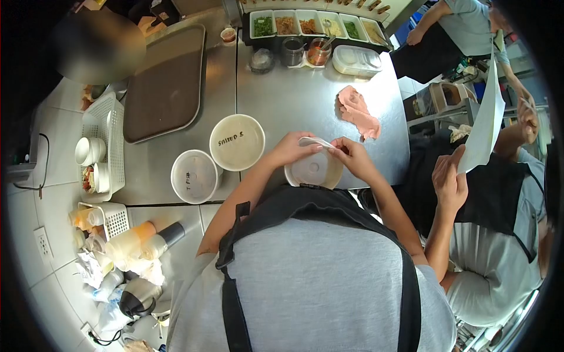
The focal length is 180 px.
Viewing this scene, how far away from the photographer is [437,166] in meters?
0.247

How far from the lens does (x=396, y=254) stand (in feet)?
0.552

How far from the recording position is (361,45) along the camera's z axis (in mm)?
401

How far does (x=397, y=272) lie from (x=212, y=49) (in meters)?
0.742

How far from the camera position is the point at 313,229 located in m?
0.208

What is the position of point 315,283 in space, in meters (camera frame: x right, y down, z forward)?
(0.032, 0.099, 0.159)

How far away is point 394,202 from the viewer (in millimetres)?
321

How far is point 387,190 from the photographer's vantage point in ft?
1.070

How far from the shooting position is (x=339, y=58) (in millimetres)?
429

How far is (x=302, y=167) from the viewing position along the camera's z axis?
417 millimetres

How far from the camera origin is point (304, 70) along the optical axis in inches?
20.24

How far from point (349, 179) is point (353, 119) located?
0.586 ft

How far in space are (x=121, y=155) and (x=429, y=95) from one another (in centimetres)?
178.6

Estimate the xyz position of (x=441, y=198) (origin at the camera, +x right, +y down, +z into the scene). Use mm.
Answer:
(284, 26, 230)

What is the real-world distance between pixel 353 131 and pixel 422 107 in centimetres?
103.9

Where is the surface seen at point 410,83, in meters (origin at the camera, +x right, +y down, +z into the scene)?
(1.318, -1.049, 1.315)

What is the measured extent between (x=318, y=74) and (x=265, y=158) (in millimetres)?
375

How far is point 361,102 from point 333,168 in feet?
0.754
